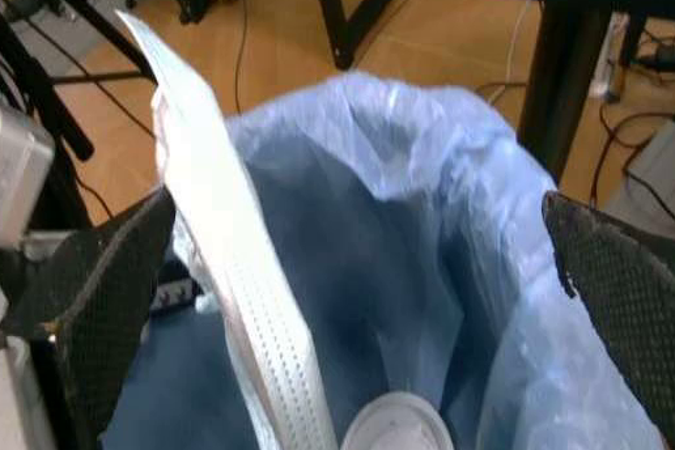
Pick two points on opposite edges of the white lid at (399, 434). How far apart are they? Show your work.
True size ~ 7.7 cm
Opposite edges: (346, 434), (449, 434)
Size in the image = 449 - 346 = 103 px
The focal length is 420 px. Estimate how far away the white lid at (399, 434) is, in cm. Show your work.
Depth = focal length * true size / size in the image = 420 * 7.7 / 103 = 31.4 cm
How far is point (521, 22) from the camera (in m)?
1.31
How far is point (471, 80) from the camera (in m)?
1.25
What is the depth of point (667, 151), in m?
0.90
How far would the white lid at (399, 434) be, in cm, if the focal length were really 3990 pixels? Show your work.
Depth = focal length * true size / size in the image = 3990 * 7.7 / 103 = 298.3 cm
